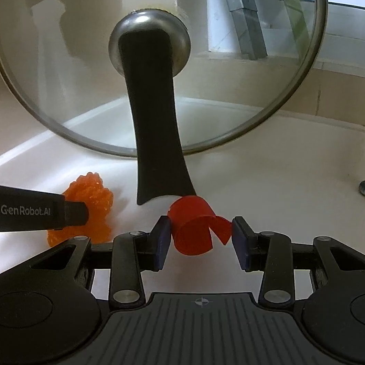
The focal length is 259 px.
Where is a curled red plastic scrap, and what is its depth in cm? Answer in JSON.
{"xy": [193, 227], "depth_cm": 13.6}
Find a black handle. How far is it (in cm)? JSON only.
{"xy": [157, 129], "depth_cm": 20.2}
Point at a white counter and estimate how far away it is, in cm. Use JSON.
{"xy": [288, 170], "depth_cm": 28.8}
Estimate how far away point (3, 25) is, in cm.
17.7
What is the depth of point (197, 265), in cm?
18.3
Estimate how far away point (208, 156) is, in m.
0.326
